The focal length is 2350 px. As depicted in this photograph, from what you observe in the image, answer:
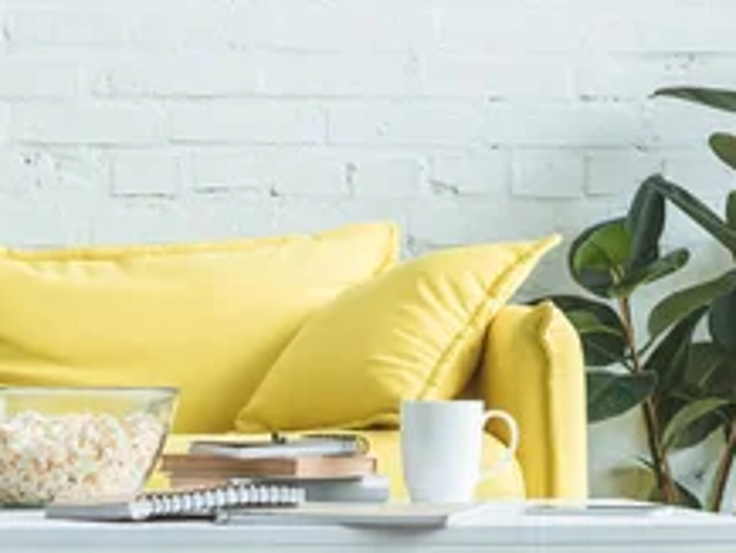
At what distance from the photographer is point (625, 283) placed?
3.61 meters

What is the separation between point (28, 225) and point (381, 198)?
572 mm

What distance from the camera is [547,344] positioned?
9.77ft

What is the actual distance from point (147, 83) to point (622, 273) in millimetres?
807

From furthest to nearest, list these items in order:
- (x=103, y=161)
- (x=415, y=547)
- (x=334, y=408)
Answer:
(x=103, y=161), (x=334, y=408), (x=415, y=547)

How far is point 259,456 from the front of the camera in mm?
2099

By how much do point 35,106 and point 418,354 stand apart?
93cm

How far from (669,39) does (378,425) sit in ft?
3.56

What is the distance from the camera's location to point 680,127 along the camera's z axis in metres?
3.91

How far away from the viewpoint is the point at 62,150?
12.2ft

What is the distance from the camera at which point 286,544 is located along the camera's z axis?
1850 millimetres

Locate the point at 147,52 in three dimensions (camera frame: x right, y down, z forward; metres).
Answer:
(-0.35, -0.36, 3.75)

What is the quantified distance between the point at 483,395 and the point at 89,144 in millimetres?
912

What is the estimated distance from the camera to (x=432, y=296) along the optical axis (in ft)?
10.3

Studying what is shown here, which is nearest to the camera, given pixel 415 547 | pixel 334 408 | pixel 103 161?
pixel 415 547

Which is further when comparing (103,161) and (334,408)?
(103,161)

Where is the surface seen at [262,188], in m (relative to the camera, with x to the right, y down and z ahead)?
(-0.17, -0.14, 3.77)

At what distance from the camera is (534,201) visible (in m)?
3.85

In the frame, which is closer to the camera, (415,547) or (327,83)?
(415,547)

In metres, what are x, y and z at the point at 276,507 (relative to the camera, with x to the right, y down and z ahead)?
(-0.08, 0.19, 1.95)

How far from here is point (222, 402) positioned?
333 centimetres

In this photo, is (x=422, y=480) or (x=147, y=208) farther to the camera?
(x=147, y=208)

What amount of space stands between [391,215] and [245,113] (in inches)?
11.3
